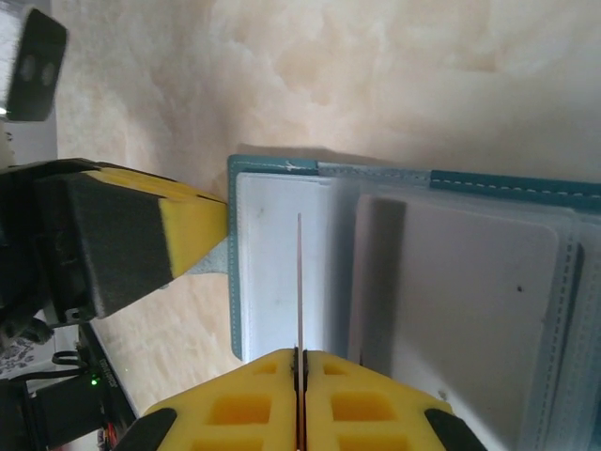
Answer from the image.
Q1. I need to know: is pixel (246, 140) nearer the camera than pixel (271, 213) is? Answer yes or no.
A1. no

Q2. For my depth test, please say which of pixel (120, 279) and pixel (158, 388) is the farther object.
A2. I'd go with pixel (158, 388).

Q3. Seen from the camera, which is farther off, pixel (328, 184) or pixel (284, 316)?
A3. Pixel (284, 316) lies farther out.

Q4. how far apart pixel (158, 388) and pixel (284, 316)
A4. ~21.5 centimeters

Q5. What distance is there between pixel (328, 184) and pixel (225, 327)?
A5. Looks like 12.0 centimeters.

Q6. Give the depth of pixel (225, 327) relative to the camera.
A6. 20.8 centimeters or so.

